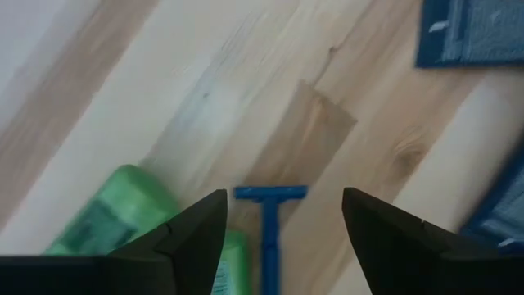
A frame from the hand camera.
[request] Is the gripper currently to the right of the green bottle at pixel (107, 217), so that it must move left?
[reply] yep
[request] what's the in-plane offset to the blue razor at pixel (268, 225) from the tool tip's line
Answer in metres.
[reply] left by 0.007 metres, down by 0.032 metres
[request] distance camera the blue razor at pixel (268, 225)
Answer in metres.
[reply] 0.143 metres
